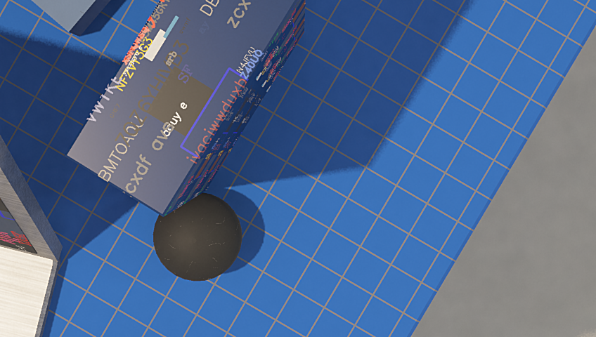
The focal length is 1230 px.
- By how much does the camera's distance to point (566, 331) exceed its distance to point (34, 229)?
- Approximately 100.0 centimeters
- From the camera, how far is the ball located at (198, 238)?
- Approximately 57.5 centimeters
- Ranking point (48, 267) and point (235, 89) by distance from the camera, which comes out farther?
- Point (48, 267)
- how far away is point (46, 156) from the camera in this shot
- Approximately 61.7 centimeters
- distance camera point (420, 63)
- Approximately 61.6 centimeters
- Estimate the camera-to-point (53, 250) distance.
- Approximately 58.7 centimeters
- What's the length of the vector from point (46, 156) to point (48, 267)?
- Approximately 5.6 centimeters
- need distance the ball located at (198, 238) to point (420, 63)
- Approximately 14.4 centimeters
